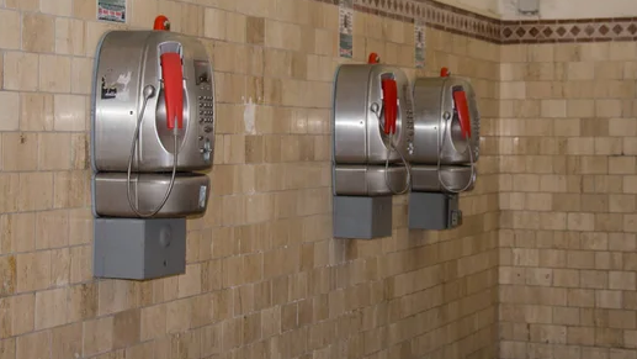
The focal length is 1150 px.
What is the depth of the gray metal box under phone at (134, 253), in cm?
453.9
